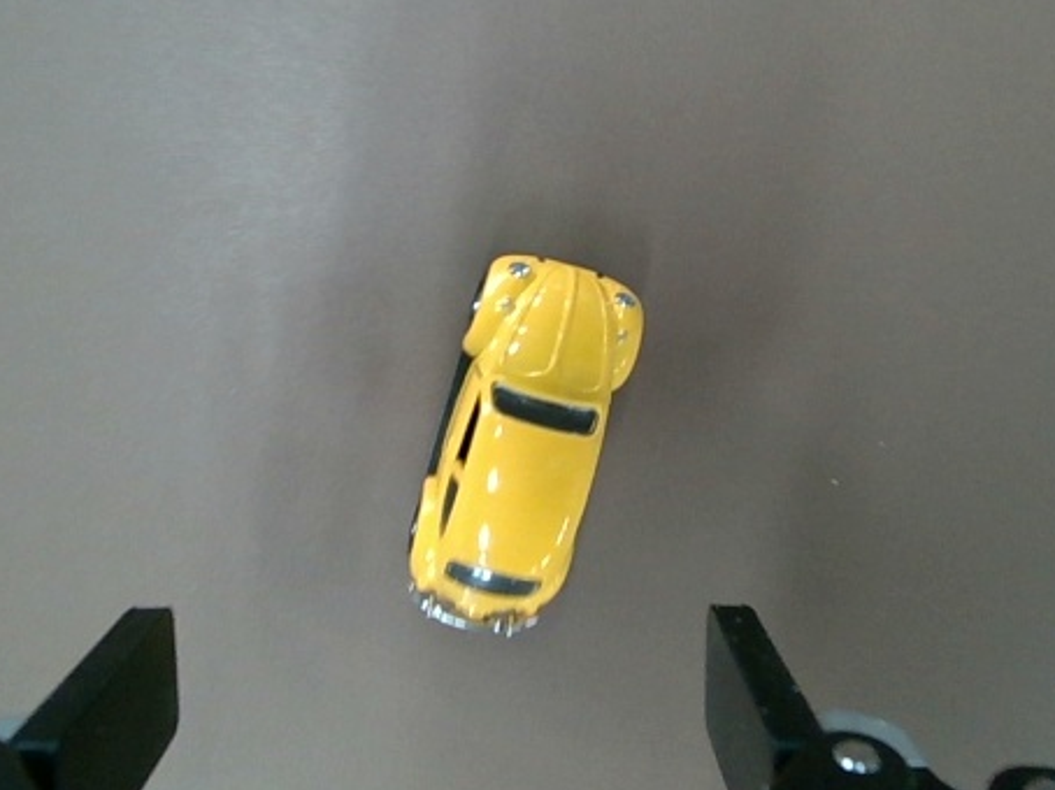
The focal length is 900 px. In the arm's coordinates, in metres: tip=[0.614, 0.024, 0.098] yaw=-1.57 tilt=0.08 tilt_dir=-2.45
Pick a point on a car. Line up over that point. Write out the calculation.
Car: pixel (528, 442)
Spot straight below the gripper: (445, 489)
Gap right in the picture ≈ 0.021 m
Gap up in the picture ≈ 0.015 m
Picture right, in the arm's axes = (cos(yaw), sin(yaw)) = (cos(-1.57), sin(-1.57)) = (0.001, -1.000)
Picture up, in the arm's axes = (-sin(yaw), cos(yaw)) = (1.000, 0.001)
Move = gap right · picture right + gap up · picture up = 0.021 · (0.001, -1.000) + 0.015 · (1.000, 0.001) = (0.015, -0.021) m
Goal = tip + move = (0.614, 0.024) + (0.015, -0.021) = (0.629, 0.003) m
Length of the move = √(0.015² + (-0.021)²) = 0.026 m
Lined up to begin with (within 0.02 m)? 0.026 ≥ 0.02, so no
